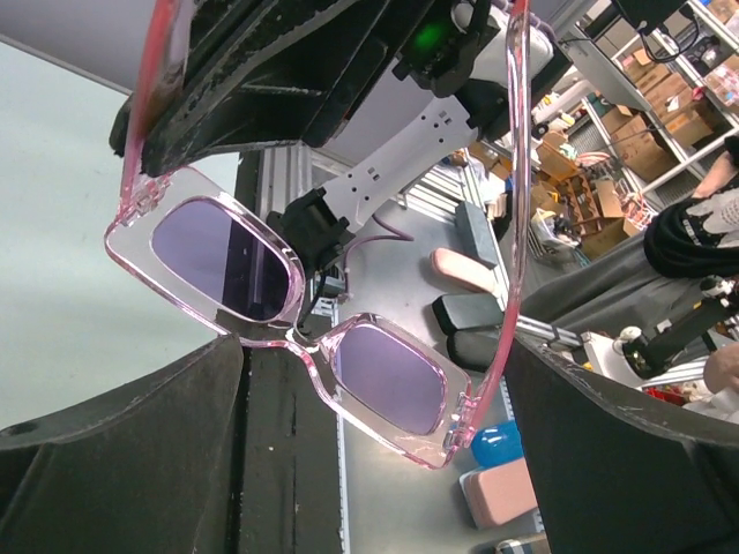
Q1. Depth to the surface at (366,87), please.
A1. About 183mm.

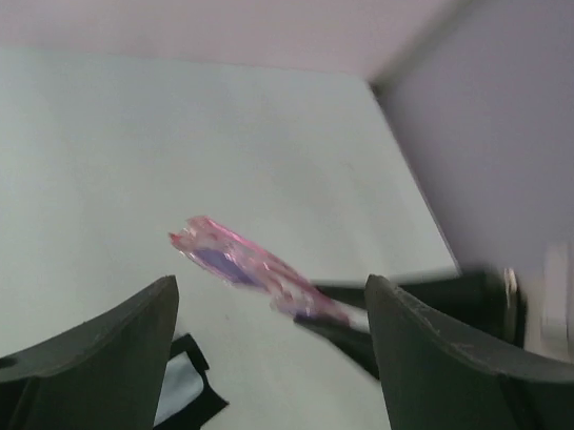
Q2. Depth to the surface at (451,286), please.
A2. About 234mm.

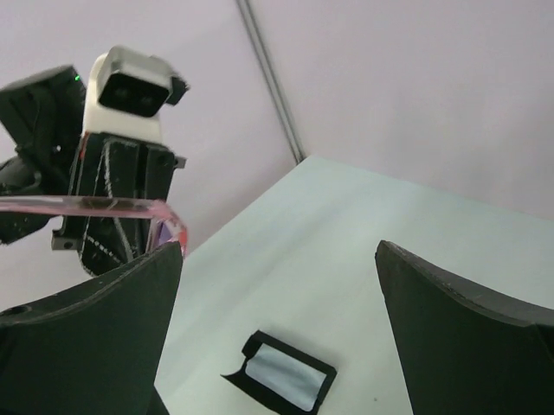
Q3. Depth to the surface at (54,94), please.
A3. About 284mm.

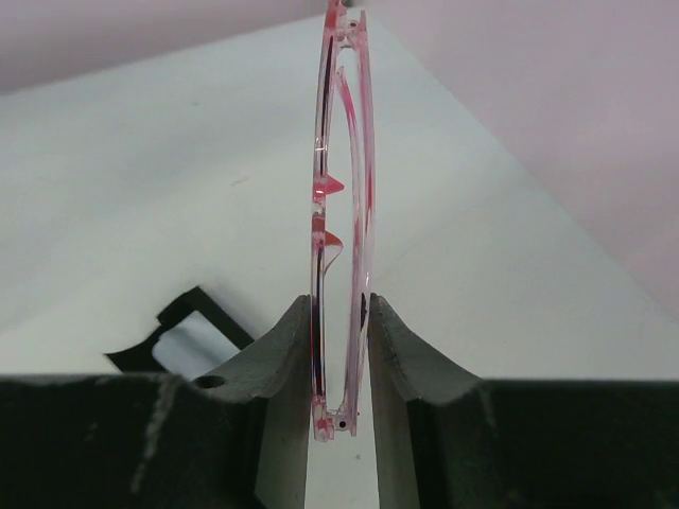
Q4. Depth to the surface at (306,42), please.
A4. About 649mm.

